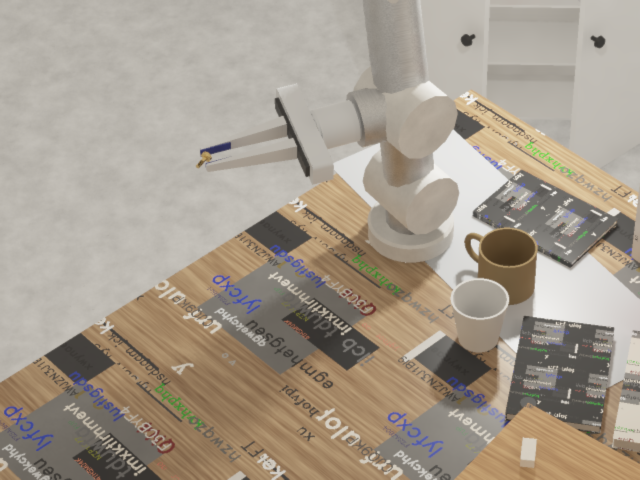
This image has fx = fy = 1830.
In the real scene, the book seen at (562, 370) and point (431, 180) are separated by 0.34 m, point to point.
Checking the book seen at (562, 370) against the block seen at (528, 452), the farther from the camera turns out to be the book.
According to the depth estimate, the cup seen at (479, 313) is 2.62 m from the camera.
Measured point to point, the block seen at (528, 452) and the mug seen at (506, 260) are 0.57 m apart.
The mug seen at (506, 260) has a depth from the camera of 2.71 m.
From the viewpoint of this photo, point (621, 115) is 4.11 m away.
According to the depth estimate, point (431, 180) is 2.65 m from the camera.
